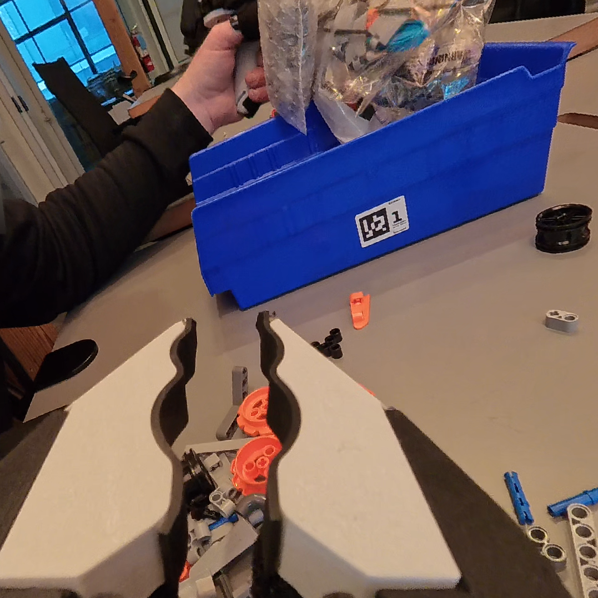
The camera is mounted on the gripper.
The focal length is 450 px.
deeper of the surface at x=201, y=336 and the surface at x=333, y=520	The surface at x=201, y=336
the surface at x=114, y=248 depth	582 millimetres
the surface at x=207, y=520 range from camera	216 millimetres
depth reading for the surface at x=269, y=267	384 millimetres
